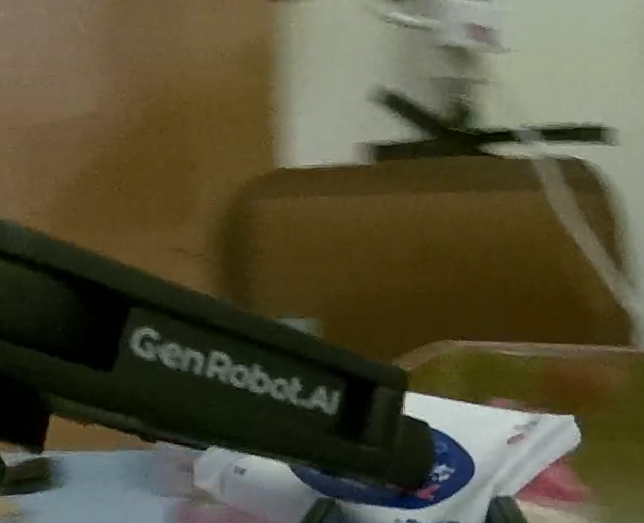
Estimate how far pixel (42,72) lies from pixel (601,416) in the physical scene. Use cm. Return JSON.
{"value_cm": 59.0}
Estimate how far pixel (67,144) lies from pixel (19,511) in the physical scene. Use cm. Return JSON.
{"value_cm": 34.0}
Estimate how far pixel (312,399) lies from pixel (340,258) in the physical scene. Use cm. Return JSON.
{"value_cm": 45.7}
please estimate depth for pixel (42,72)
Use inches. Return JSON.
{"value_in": 22.1}
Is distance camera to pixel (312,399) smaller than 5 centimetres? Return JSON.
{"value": false}
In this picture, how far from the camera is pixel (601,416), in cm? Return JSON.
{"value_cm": 41.6}
